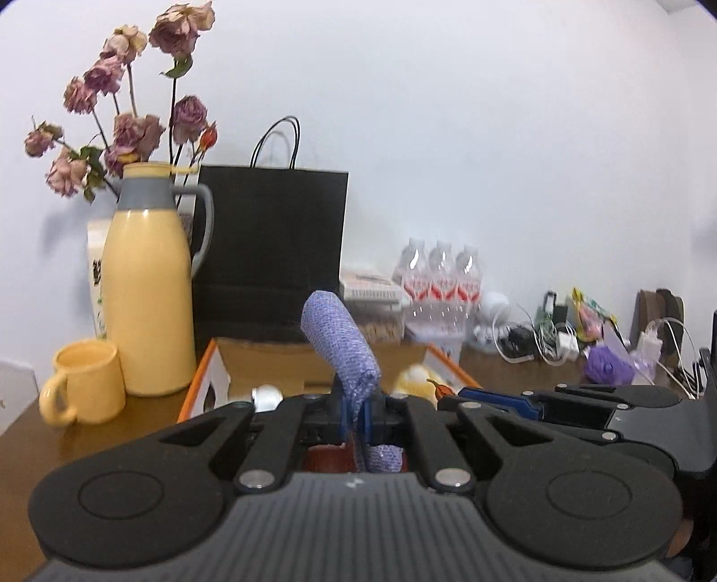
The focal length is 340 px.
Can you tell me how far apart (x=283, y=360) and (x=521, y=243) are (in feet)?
2.029

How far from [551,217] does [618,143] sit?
0.433 m

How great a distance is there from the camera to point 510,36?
0.595 meters

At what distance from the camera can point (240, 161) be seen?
22.88 inches

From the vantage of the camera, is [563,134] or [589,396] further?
[563,134]

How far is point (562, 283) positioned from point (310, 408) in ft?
2.983

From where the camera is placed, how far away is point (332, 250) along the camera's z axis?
21.24 inches

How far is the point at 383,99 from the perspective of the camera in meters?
0.599

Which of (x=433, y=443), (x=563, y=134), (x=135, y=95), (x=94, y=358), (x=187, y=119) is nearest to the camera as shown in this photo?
(x=433, y=443)

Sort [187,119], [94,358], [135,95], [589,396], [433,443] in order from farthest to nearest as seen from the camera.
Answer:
[135,95] > [187,119] > [94,358] > [589,396] > [433,443]

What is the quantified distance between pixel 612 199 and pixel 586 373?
0.582m

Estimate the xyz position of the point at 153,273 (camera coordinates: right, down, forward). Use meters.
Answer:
(-0.256, -0.033, 0.367)

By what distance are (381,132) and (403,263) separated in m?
0.274

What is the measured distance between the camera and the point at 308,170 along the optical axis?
20.02 inches

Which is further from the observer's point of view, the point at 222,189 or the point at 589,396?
the point at 222,189

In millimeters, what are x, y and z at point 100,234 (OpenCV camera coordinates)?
(-405, -102, 409)

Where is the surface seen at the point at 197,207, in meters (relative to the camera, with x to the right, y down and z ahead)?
(-0.261, -0.150, 0.495)

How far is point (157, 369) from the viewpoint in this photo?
38.8 cm

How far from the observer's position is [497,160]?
67.6cm

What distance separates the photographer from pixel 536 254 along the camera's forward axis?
75.7 cm

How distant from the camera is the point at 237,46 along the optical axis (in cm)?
51.1

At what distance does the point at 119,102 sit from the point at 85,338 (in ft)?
1.763
